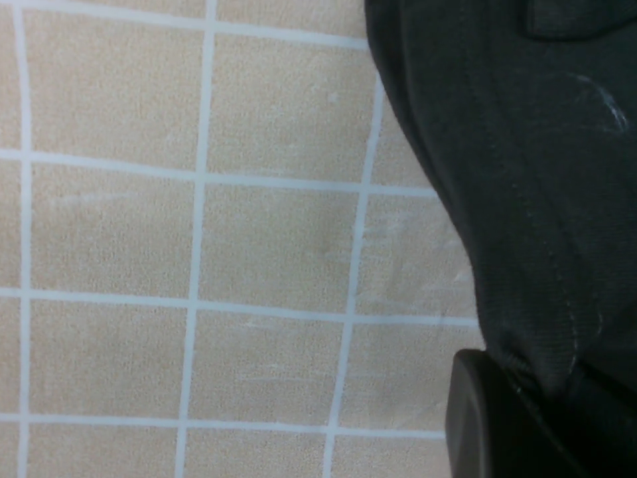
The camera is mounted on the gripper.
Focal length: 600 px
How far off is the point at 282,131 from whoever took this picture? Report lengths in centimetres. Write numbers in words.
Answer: Seventeen centimetres.
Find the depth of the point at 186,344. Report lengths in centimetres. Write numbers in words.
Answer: Eighteen centimetres.
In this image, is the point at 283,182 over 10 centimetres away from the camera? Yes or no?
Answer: Yes.
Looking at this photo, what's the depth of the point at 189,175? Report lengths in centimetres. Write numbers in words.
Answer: Seventeen centimetres.
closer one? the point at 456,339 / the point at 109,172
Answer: The point at 109,172.
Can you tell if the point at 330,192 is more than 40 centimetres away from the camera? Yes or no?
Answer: No.
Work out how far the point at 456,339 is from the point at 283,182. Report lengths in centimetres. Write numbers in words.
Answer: Eight centimetres.
